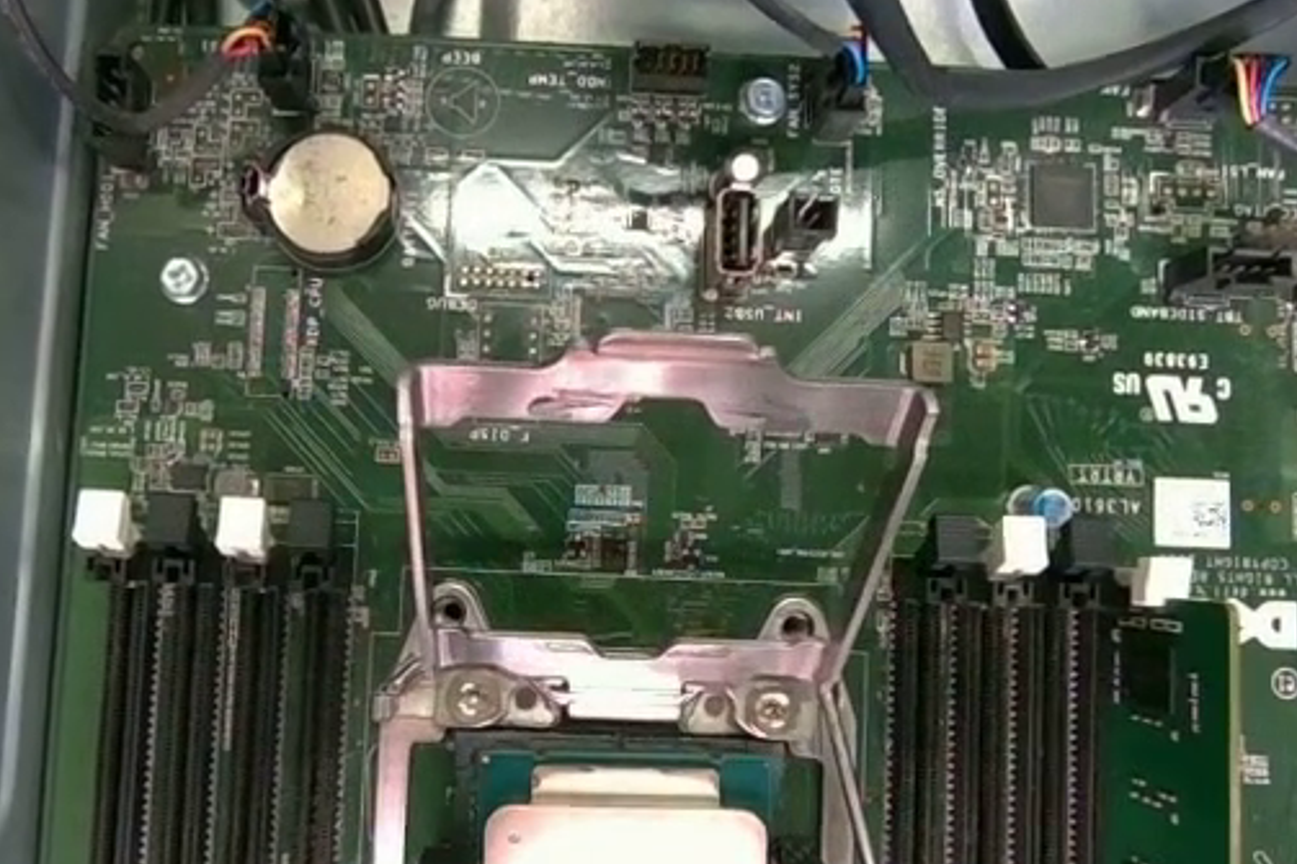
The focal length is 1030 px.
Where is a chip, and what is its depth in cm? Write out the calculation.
Pixel: (1061, 184)
Edges: (1062, 163), (1062, 228)
Size in the image = 228 - 163 = 65 px
Actual size ≈ 1.1 cm
Depth = focal length × actual size / size in the image = 1030 × 1.1 / 65 = 17.4 cm
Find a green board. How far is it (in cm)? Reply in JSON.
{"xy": [991, 259], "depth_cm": 17.2}
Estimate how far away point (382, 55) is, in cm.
17.2
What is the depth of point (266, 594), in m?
0.160
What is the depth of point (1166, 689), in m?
0.146
